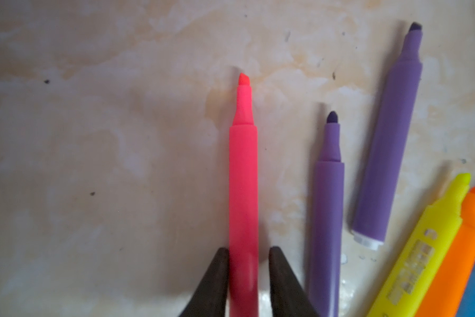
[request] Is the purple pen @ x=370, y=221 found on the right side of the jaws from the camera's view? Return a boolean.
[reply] True
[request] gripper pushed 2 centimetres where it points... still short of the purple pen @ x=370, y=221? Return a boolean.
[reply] False
